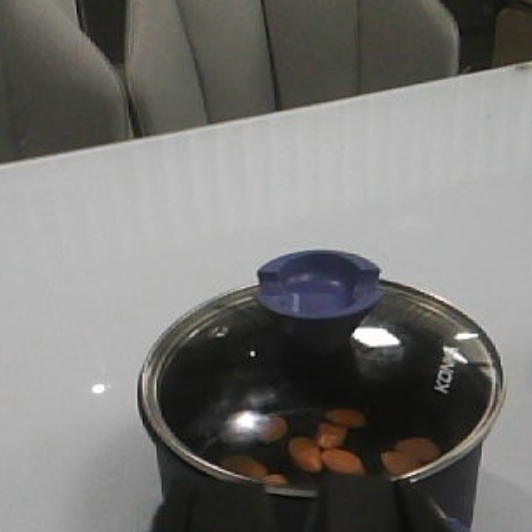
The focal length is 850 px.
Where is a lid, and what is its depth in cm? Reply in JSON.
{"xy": [305, 374], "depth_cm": 45.6}
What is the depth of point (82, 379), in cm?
56.1
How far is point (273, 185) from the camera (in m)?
0.81
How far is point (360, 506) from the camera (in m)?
0.11
